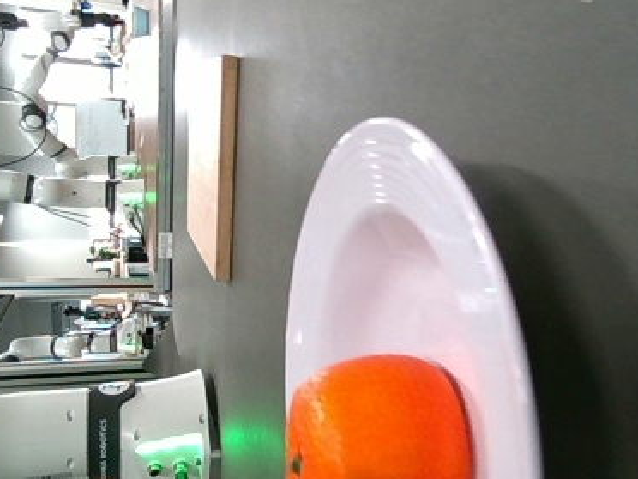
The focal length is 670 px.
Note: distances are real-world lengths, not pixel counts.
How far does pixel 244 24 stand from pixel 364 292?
0.457 m

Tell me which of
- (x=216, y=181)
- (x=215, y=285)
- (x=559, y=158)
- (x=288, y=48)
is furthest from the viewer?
(x=215, y=285)

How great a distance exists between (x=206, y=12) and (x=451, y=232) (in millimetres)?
844

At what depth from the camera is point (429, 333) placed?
0.814ft

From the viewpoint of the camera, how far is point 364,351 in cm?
29.6

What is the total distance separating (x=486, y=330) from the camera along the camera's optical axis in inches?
6.15

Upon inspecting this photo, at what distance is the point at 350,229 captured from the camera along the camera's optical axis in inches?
10.74

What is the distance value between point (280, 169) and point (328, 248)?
234 mm

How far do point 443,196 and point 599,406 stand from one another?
0.229 ft

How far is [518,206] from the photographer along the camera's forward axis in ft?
0.674

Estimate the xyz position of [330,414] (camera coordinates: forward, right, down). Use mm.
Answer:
(216, 4, 57)

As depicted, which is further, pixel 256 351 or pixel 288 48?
pixel 256 351

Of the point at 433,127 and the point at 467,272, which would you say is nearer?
the point at 467,272

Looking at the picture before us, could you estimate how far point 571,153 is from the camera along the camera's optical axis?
7.10 inches

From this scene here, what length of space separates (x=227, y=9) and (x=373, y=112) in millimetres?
502

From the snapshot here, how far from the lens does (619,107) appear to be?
16.3cm

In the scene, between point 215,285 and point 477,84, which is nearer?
point 477,84

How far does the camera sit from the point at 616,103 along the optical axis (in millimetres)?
163

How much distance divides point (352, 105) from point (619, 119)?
0.210 metres

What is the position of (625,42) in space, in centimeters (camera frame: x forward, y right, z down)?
(16.1, 7.7, -5.0)

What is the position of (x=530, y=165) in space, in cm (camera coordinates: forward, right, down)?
(20.0, 6.5, -2.3)

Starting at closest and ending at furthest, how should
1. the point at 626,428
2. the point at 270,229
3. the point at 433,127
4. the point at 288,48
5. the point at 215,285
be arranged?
the point at 626,428 → the point at 433,127 → the point at 288,48 → the point at 270,229 → the point at 215,285

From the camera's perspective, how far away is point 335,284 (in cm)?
29.7
